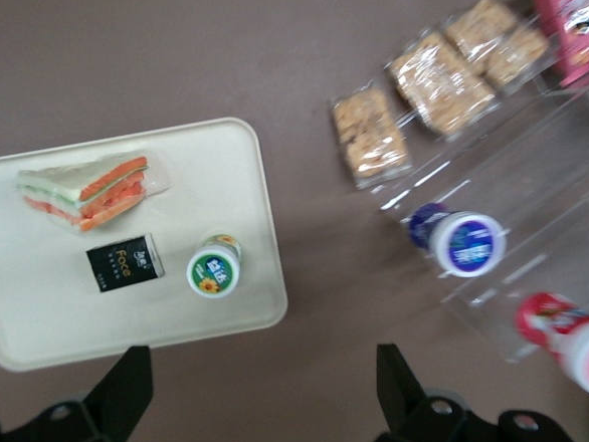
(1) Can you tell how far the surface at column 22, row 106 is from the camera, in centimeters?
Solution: 44.3
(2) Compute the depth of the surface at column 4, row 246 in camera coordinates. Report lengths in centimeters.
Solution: 46.8
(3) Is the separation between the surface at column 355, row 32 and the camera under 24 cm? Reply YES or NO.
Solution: NO.
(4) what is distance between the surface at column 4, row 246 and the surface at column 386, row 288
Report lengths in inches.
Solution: 18.9
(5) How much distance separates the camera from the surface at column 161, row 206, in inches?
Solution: 18.5
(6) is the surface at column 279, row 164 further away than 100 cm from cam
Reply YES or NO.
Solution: NO.
